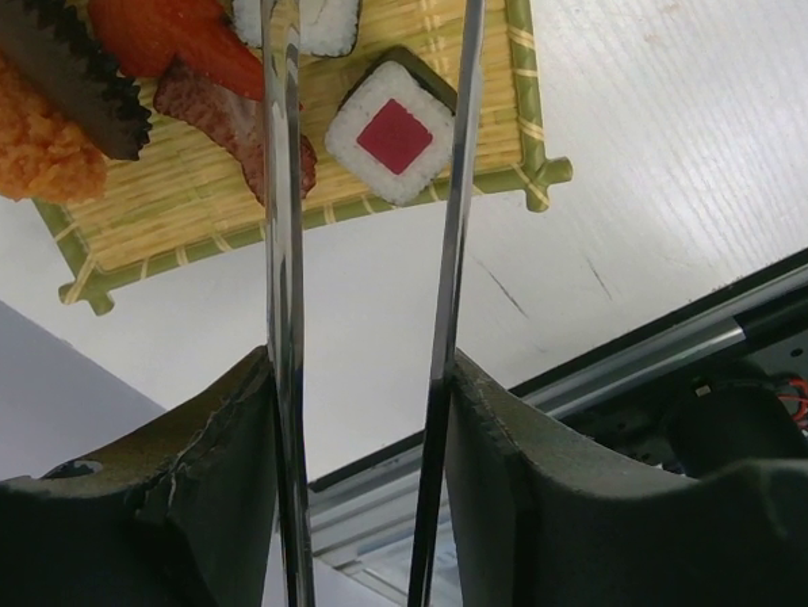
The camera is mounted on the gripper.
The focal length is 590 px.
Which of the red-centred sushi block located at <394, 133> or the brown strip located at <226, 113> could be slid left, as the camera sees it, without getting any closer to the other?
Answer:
the brown strip
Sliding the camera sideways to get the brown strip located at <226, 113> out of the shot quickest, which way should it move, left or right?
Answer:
right
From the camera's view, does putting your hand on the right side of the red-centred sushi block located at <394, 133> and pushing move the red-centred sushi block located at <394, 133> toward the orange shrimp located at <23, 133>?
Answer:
yes
